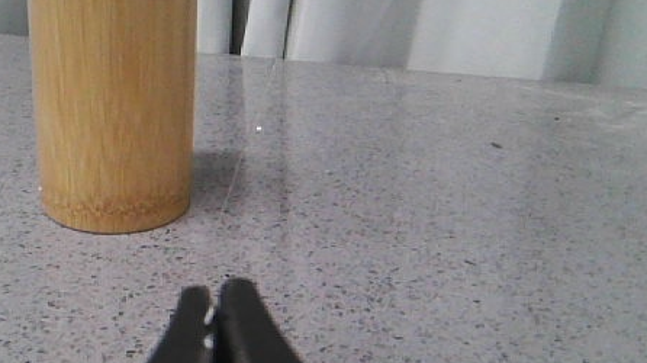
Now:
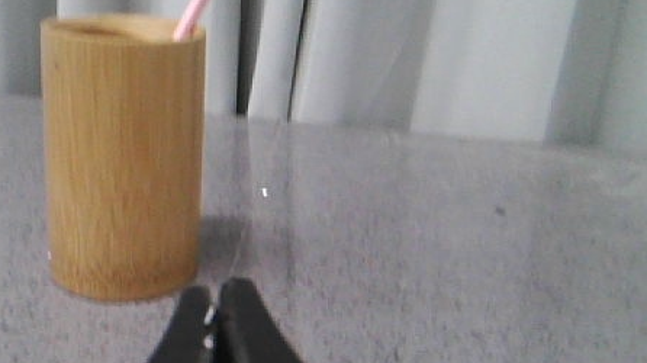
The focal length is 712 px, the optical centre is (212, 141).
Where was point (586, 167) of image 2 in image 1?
[584, 103]
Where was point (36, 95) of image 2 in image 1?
[25, 32]
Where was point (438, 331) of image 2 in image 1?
[432, 260]
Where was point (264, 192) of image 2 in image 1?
[258, 128]
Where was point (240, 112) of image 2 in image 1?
[234, 51]
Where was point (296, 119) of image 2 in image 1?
[292, 57]
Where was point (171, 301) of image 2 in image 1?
[164, 235]
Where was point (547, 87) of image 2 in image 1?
[547, 23]
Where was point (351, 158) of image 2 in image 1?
[347, 95]
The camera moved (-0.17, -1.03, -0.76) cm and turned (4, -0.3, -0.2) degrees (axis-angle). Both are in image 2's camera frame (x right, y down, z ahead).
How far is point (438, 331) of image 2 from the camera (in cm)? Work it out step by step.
In image 1: (432, 260)
Lens distortion: small
With the camera's turn undone = (432, 260) rotated by (-4, 0.3, 0.2) degrees = (439, 313)
Shift in y = 313 - 331 = -18 px
Pixels from centre = 313 - 141 = 172 px
Depth = (focal length × move down - pixels from centre × move ahead) / shift = (712 × (-1.03) - 172 × (-0.76)) / (-18) = (-733.36 - (-130.72)) / (-18) = -602.64 / (-18) = 33.5 cm
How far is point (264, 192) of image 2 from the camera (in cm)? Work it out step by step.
In image 1: (258, 128)
Lens distortion: small
With the camera's turn undone = (258, 128) rotated by (-4, 0.3, 0.2) degrees = (262, 178)
Shift in y = 178 - 192 = -14 px
Pixels from centre = 178 - 141 = 37 px
Depth = (focal length × move down - pixels from centre × move ahead) / shift = (712 × (-1.03) - 37 × (-0.76)) / (-14) = (-733.36 - (-28.12)) / (-14) = -705.24 / (-14) = 50.4 cm
